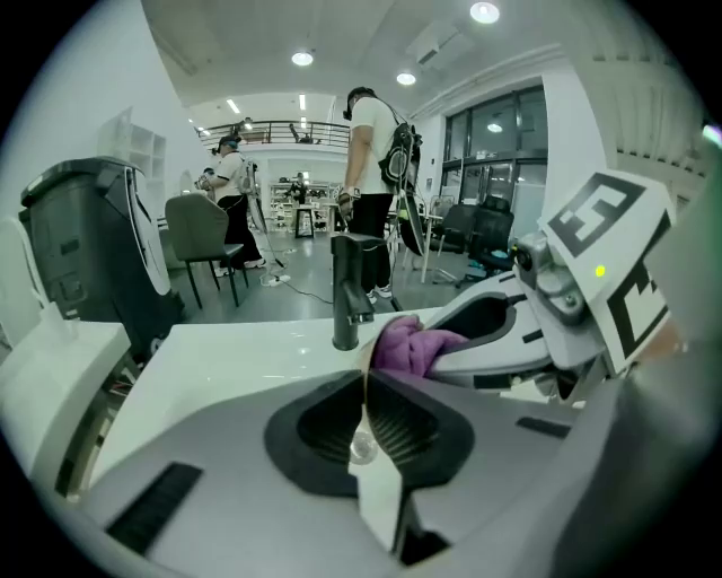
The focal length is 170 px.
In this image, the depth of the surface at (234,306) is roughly 109.2 centimetres.
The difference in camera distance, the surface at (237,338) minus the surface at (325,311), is -95.7 centimetres.
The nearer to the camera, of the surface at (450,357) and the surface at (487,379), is the surface at (487,379).
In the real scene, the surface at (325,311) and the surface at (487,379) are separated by 118.0 centimetres, point to point.
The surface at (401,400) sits 7.1 centimetres from the camera.
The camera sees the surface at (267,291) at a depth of 134.9 centimetres.
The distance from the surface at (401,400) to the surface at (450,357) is 5.0 centimetres.
